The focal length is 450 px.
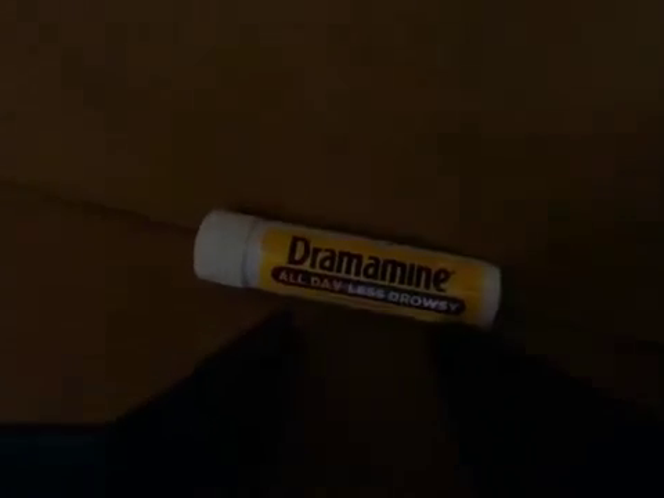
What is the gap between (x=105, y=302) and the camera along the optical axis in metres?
0.111

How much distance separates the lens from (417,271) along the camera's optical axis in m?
0.100

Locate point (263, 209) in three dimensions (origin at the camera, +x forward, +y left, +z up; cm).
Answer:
(11.2, 1.7, 1.0)

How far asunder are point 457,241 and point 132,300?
0.081 m

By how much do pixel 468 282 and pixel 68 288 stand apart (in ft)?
0.322

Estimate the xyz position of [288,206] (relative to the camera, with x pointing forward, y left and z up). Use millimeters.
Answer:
(110, 11, 10)

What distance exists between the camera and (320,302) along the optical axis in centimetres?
11.3

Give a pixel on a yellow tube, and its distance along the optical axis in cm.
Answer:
(349, 270), 10.1 cm

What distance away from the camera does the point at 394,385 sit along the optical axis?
0.336ft

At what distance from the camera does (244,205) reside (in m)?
0.113

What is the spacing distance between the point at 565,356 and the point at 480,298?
2.8 cm

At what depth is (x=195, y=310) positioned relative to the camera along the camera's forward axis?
110 mm

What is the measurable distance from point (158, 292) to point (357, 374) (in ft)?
0.177

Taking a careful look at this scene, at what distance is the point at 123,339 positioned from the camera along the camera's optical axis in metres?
0.105

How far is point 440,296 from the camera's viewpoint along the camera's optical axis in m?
0.100
